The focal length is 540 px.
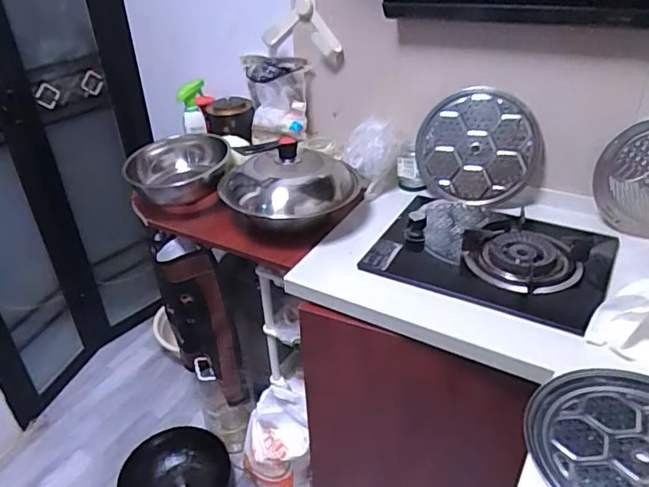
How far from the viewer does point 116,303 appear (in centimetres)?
192.9

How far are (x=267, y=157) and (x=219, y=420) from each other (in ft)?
2.682

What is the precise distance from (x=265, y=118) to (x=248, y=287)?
0.472 meters

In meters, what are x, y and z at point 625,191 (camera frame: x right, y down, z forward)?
(0.604, -0.105, 1.141)

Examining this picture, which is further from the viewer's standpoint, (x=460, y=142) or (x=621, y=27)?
(x=460, y=142)

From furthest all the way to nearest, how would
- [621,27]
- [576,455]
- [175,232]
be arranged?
[175,232], [621,27], [576,455]

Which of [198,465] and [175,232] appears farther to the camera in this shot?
[198,465]

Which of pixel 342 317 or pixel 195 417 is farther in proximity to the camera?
pixel 195 417

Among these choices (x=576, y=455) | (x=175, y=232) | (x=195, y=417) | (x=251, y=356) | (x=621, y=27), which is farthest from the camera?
(x=195, y=417)

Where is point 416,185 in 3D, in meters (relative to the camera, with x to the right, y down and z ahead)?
(0.217, -0.139, 1.311)

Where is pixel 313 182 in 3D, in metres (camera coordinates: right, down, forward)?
(-0.026, -0.129, 1.138)

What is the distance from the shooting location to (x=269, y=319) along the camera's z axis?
135.2cm

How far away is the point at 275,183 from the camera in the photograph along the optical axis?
3.665 ft

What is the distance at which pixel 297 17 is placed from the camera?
1253 millimetres

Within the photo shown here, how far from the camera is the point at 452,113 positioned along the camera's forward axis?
123.6 cm

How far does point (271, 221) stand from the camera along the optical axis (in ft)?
3.649

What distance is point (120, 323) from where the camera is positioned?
1.909 meters

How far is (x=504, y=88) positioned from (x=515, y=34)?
0.550 ft

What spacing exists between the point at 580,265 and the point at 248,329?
821mm

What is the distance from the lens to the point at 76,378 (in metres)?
1.750

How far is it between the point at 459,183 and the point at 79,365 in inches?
54.14

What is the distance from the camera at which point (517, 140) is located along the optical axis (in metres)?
1.210

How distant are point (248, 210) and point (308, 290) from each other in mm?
208
